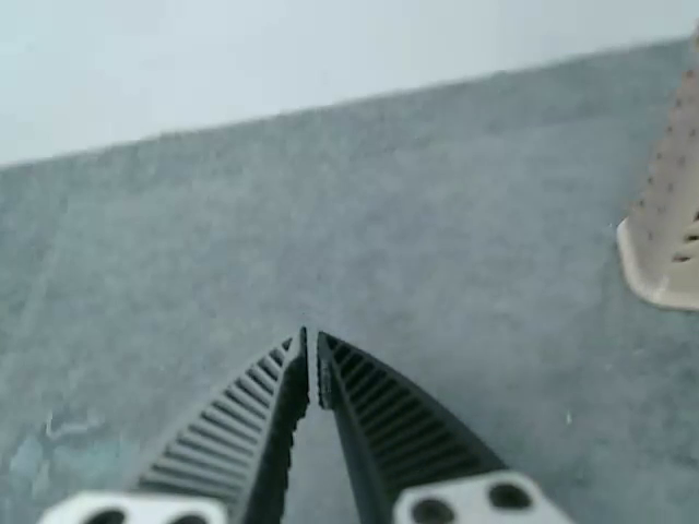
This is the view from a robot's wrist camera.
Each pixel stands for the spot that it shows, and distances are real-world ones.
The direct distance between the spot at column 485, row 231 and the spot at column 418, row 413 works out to 0.25 m.
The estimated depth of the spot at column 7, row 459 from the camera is 0.25 m.
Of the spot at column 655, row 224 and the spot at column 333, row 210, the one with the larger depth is the spot at column 333, row 210.
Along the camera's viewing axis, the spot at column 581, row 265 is 0.30 m out.
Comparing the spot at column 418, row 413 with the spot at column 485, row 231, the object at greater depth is the spot at column 485, row 231.
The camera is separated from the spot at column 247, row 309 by 0.30 m.
